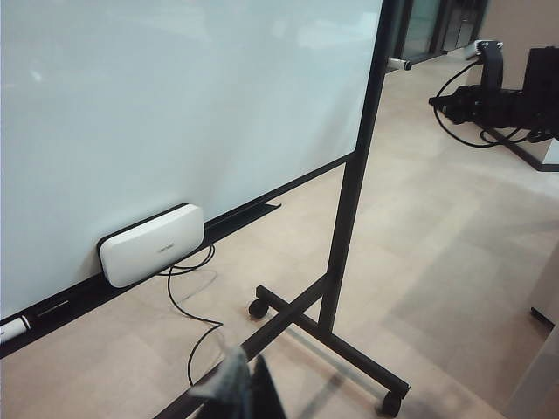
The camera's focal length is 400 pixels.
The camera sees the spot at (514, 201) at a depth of 7.0 feet.
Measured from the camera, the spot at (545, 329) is 4.4 feet away.
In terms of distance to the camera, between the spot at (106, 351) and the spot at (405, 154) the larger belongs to the spot at (405, 154).
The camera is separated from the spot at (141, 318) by 4.2 feet.
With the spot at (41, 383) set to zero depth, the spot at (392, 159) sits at 4.7 feet.
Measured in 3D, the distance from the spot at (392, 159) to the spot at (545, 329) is 4.5 feet.
